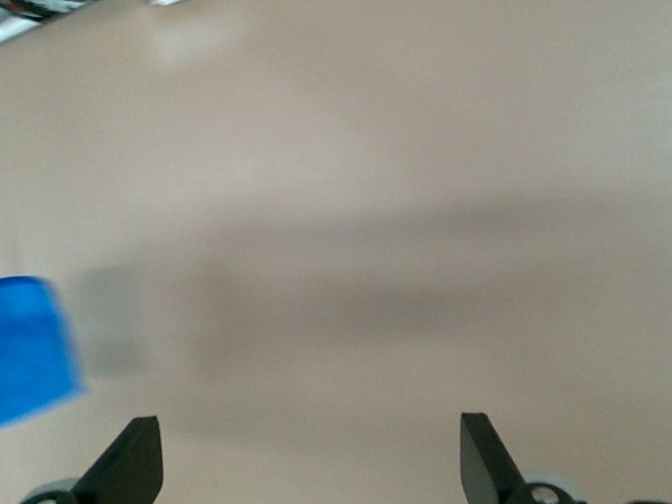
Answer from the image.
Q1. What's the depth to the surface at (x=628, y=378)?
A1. About 41.5 centimetres.

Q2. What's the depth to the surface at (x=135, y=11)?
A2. About 62.1 centimetres.

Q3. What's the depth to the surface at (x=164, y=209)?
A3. About 64.5 centimetres.

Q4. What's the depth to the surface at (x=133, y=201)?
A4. About 67.2 centimetres.

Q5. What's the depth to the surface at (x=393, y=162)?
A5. About 48.7 centimetres.

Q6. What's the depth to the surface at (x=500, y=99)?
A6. About 43.0 centimetres.

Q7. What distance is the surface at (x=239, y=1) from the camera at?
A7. About 54.4 centimetres.

